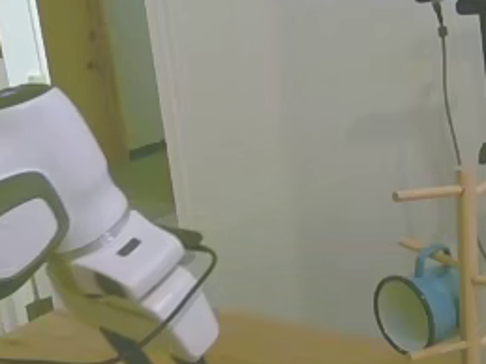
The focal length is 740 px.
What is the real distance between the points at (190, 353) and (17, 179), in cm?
20.6
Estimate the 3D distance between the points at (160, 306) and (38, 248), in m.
0.111
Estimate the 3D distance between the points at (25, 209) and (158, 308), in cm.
13.6
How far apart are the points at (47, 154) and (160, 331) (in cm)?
18.2
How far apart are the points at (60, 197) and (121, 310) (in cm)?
14.5
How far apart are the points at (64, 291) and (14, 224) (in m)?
0.214
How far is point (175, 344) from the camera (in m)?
0.634
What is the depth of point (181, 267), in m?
0.623
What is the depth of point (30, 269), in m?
0.552
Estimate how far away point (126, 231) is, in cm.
62.9
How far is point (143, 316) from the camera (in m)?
0.644
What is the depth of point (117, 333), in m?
0.738
